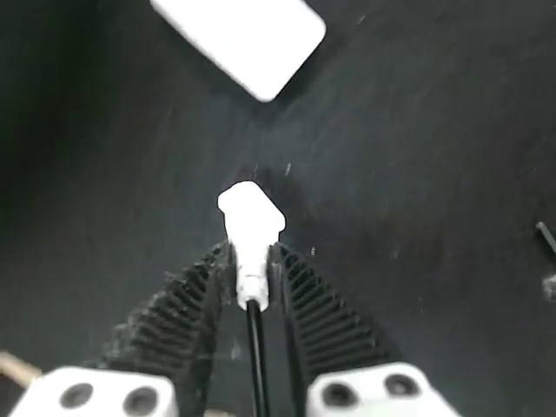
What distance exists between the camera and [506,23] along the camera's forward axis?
14.3 cm

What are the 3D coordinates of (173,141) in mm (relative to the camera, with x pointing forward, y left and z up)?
(152, 39, 24)

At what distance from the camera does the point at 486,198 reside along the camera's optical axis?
163 millimetres

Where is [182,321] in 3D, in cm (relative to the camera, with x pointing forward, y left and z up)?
(9.4, 2.1, -2.8)

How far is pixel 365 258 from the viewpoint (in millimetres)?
170

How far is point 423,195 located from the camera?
162mm

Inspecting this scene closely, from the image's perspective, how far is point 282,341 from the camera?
179mm

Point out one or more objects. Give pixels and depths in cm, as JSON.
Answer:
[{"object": "white two-prong plug", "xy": [250, 224], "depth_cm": 12.5}, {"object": "white socket block", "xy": [239, 36], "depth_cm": 12.4}]

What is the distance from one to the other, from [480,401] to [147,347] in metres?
0.184

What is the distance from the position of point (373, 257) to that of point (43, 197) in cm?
13.7

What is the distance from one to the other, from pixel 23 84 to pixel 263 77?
90mm

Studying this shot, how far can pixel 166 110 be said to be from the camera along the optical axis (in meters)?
0.148

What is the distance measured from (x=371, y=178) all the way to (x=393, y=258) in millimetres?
38

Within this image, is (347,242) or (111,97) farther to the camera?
(347,242)

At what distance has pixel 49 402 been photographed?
7.0cm

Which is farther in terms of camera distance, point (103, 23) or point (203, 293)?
point (103, 23)

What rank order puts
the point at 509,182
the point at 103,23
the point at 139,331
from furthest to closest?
the point at 509,182 → the point at 103,23 → the point at 139,331

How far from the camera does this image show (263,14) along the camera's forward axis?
12.3 cm
